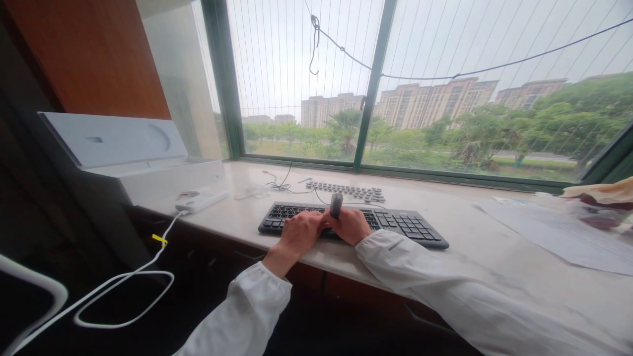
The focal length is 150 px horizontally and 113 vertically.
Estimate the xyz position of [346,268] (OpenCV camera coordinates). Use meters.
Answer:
(0.053, 0.213, 0.278)

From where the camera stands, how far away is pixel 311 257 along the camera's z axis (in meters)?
0.30

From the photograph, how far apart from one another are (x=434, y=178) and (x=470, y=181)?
148 mm

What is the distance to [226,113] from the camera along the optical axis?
41.26 inches

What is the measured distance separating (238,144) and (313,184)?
2.838 ft

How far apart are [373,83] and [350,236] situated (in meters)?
0.87

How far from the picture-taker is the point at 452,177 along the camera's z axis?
32.99 inches

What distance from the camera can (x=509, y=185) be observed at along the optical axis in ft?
2.60

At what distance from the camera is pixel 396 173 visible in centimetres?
89.7

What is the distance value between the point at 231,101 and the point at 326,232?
1.22m

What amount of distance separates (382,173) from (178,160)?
108.5cm

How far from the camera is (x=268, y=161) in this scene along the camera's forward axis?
102.7 centimetres

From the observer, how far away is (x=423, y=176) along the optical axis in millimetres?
874

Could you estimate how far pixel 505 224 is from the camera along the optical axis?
1.515ft

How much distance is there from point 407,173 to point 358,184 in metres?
0.36

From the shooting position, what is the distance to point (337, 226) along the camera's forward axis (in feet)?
1.07

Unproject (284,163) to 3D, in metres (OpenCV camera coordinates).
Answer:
(-0.209, -0.128, 0.994)

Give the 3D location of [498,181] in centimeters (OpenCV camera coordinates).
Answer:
(88.9, 2.0, 80.3)
